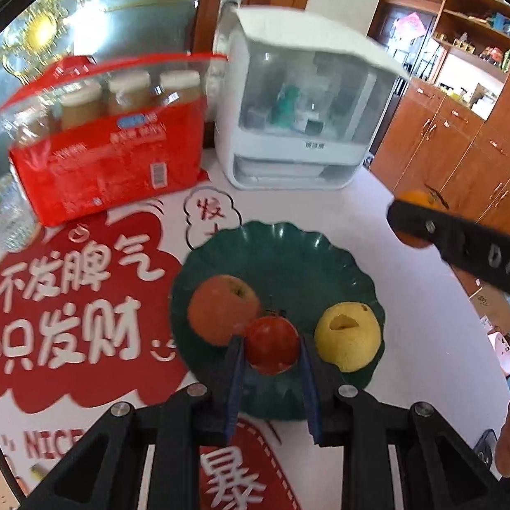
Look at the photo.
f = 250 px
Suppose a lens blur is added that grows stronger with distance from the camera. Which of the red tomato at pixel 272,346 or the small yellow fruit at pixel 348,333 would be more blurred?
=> the small yellow fruit
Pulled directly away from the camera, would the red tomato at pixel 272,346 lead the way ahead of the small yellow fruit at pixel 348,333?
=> no
